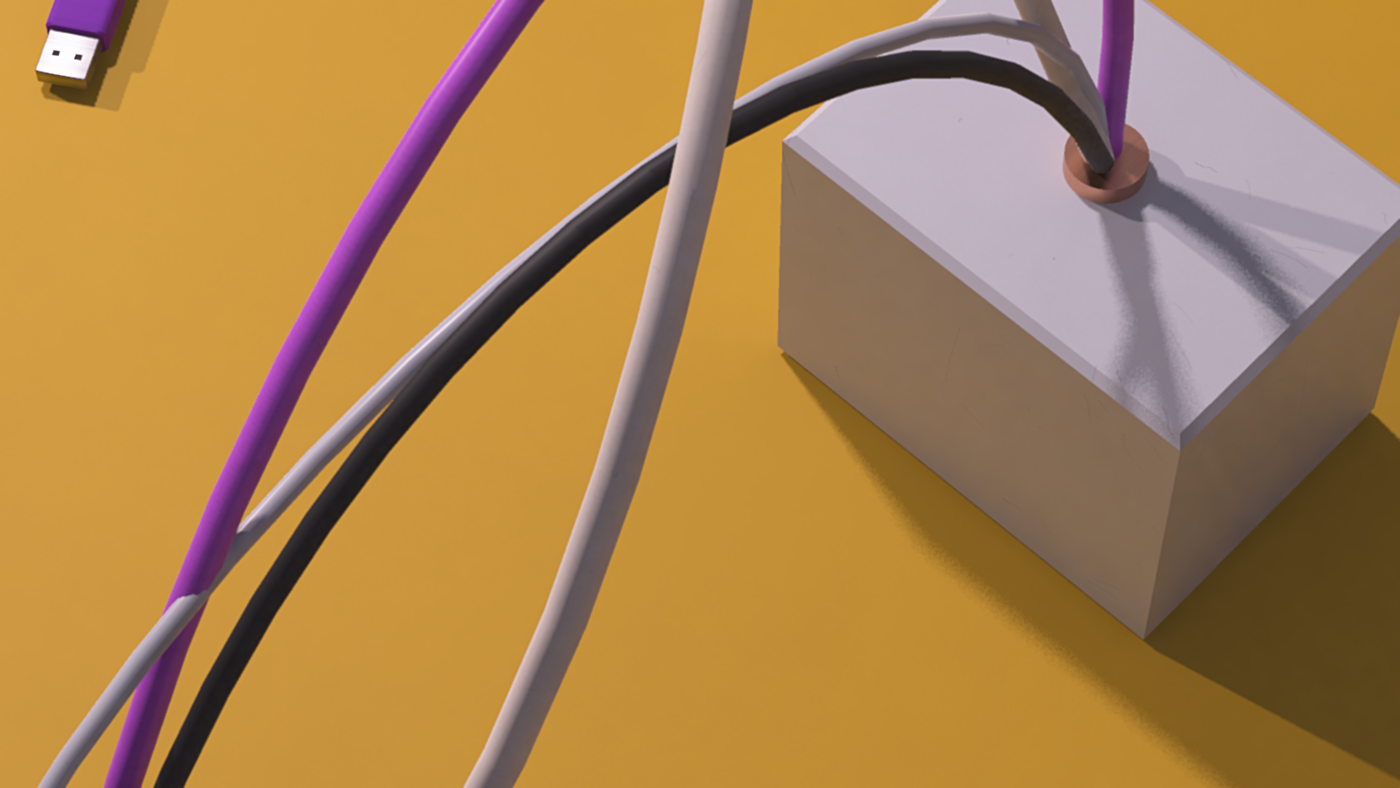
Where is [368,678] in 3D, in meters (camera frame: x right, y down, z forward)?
(-0.070, 0.060, 0.880)

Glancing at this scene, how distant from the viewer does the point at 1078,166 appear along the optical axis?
83.7cm

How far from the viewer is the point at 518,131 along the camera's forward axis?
0.950 metres

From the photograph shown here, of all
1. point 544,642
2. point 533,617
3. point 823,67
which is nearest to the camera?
point 544,642

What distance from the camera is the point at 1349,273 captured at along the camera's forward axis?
830 millimetres

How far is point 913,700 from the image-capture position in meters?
0.877

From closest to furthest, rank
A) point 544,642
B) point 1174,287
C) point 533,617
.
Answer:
point 544,642 → point 1174,287 → point 533,617

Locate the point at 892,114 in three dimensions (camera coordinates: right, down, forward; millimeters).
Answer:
(39, -57, 849)

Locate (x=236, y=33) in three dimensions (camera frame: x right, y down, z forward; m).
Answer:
(-0.107, -0.083, 0.964)

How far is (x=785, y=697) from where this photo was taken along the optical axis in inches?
34.55

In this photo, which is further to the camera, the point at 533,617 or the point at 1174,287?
the point at 533,617

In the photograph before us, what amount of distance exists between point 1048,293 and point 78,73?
0.820ft

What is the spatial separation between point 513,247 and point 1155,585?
0.559 feet

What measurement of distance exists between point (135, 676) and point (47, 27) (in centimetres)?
30.6

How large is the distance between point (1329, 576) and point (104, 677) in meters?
0.262

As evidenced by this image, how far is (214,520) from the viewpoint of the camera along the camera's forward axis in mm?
682

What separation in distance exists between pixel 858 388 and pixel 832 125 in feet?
0.252

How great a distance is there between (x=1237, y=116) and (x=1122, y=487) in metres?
0.080

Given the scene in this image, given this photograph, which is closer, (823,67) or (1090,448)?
(823,67)

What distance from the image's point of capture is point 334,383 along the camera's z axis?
91.7 centimetres

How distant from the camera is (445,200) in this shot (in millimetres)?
941

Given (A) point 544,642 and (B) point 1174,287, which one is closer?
(A) point 544,642

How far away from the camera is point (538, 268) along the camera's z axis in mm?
644
